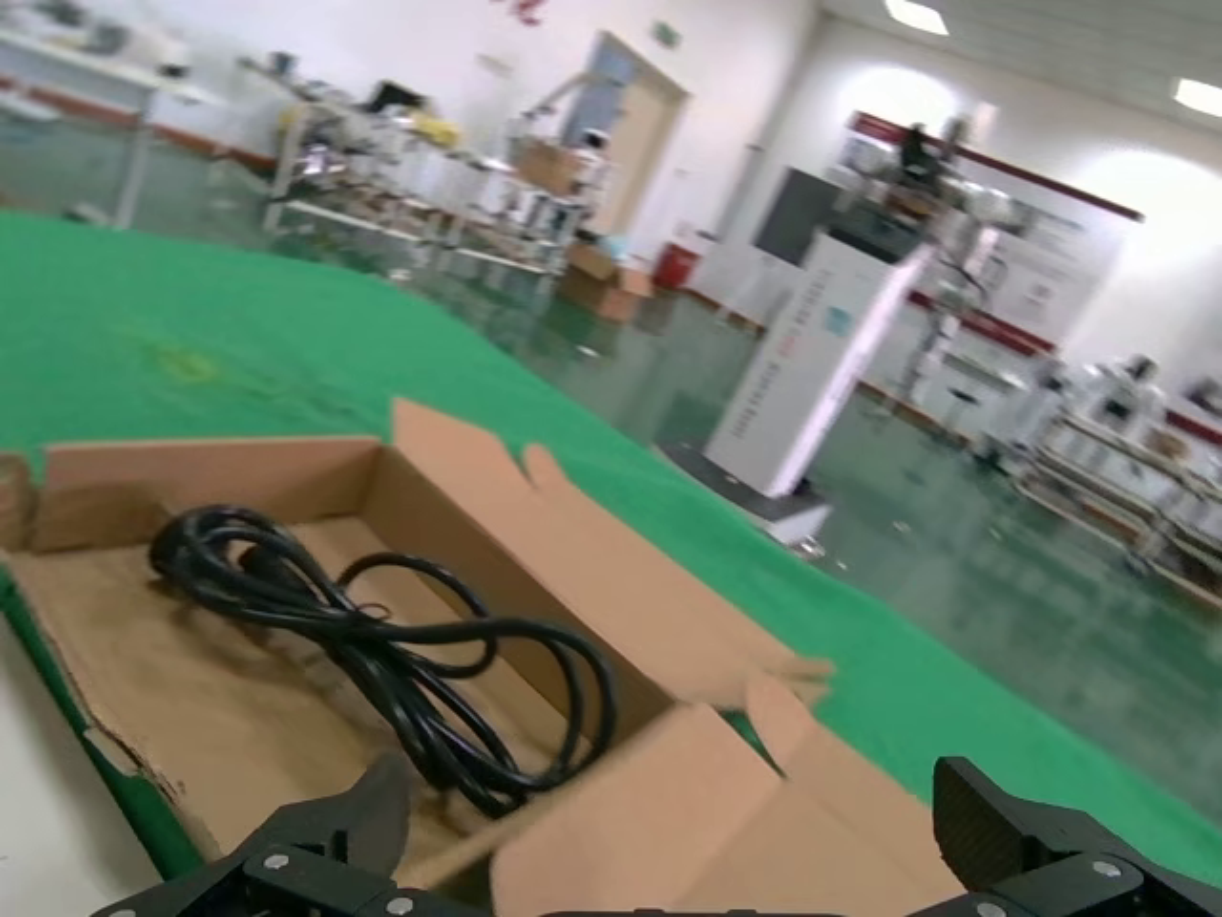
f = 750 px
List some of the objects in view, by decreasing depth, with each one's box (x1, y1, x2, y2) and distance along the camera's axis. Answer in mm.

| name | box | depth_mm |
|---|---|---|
| brown cardboard box | [558, 245, 653, 323] | 5529 |
| brown cardboard box | [1146, 430, 1191, 462] | 5323 |
| white workbench | [1048, 397, 1222, 541] | 5306 |
| brown cardboard box | [516, 138, 582, 197] | 4975 |
| white pedestal | [706, 235, 930, 497] | 2409 |
| black cable | [149, 506, 617, 818] | 364 |
| open cardboard box | [0, 401, 827, 888] | 290 |
| white workbench | [0, 619, 160, 917] | 233 |

